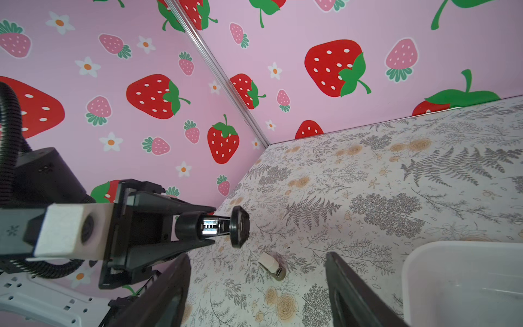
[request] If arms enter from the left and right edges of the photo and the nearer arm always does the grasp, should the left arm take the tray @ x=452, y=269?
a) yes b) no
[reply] b
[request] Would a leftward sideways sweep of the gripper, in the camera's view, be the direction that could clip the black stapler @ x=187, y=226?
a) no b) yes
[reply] b
